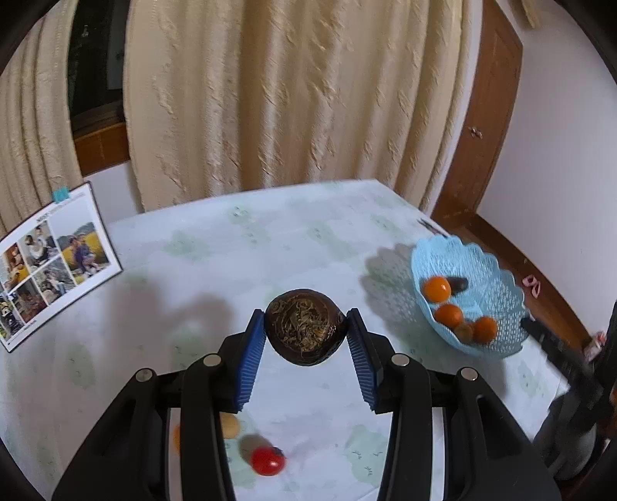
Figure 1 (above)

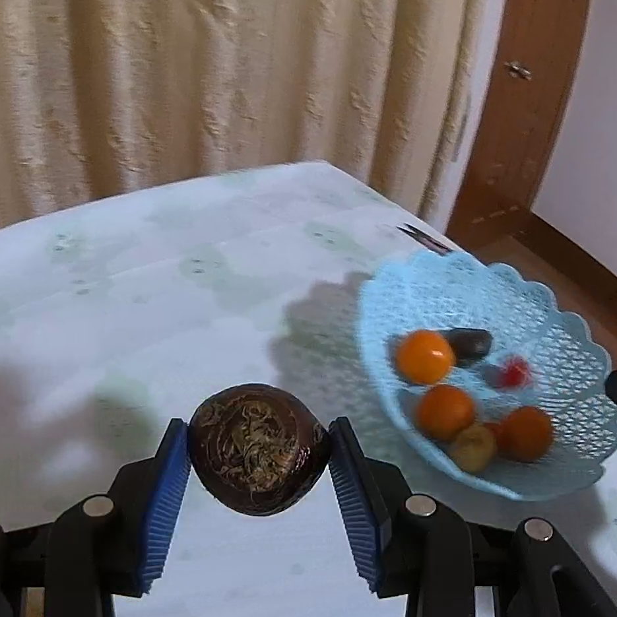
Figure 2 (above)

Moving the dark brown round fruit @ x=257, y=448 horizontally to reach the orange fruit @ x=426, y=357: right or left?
right
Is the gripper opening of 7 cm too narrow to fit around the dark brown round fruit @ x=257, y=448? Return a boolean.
false
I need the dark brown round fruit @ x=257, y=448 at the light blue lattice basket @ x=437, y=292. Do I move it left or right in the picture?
right
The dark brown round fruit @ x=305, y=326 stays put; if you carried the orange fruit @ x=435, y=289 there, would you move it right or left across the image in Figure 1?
left
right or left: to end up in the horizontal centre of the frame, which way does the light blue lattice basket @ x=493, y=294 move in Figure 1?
left
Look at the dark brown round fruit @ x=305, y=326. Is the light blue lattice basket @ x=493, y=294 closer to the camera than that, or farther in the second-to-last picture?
farther
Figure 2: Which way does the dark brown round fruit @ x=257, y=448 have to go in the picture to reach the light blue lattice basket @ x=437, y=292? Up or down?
up
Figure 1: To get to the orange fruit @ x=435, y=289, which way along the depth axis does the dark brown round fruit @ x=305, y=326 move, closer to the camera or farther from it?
farther
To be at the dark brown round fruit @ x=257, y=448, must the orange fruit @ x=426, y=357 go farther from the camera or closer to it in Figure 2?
closer
